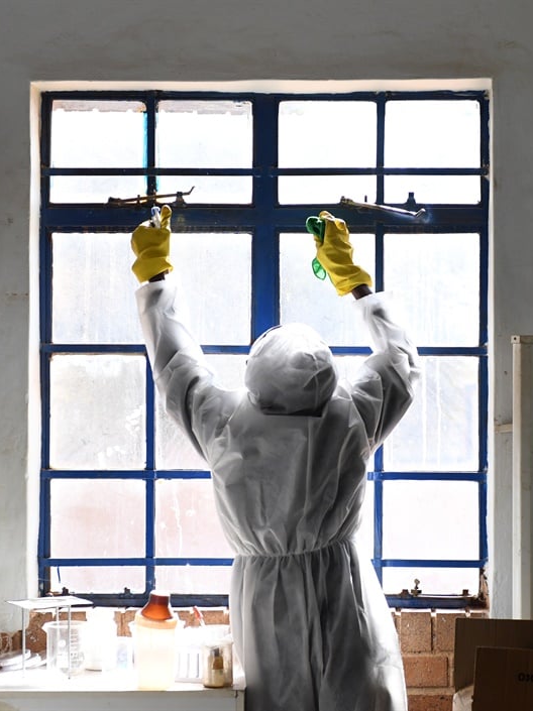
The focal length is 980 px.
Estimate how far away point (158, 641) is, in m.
2.416
